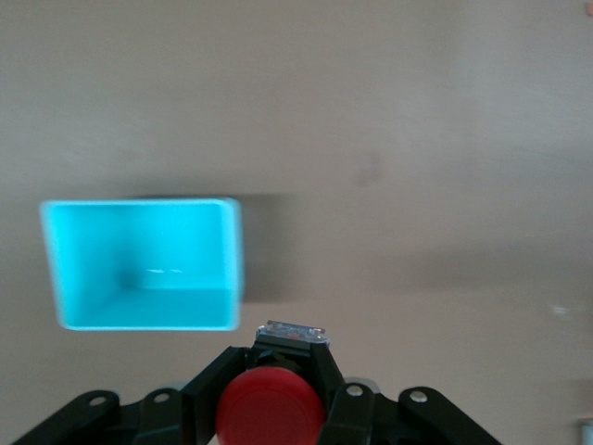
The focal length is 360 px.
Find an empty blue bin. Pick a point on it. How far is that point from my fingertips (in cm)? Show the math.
Where the fingertips would meet: pixel (276, 362), depth ≈ 16.4 cm
Empty blue bin: pixel (140, 270), depth ≈ 36.3 cm
Ahead = object depth − fingertip depth = 36.3 − 16.4 = 19.9 cm
Right of the fingertips ≈ -15.1 cm
Down from the fingertips ≈ -1.8 cm
Distance = √(ahead² + right² + down²) = √(19.9² + (-15.1)² + (-1.8)²) = 25.0 cm
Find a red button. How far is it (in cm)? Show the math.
Position in the image: (271, 405)
Opposite edges: (218, 405), (321, 405)
Apparent size = 321 − 218 = 103 px
True size ≈ 3.5 cm
Distance from the camera = focal length × true size ÷ apparent size = 360 × 3.5 ÷ 103 = 12.2 cm
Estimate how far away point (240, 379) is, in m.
0.121
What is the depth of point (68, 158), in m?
0.342
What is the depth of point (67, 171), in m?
0.345
